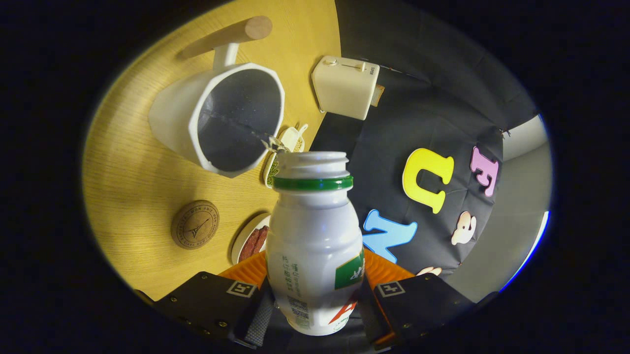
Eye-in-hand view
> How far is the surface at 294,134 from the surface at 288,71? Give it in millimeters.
~192 mm
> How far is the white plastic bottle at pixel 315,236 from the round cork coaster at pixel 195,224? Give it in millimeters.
~215 mm
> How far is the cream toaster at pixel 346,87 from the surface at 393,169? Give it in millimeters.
~471 mm
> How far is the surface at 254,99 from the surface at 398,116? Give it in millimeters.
~767 mm
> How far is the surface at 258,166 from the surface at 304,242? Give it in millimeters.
~285 mm
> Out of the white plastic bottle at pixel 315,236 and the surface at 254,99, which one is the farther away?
I'd go with the surface at 254,99.
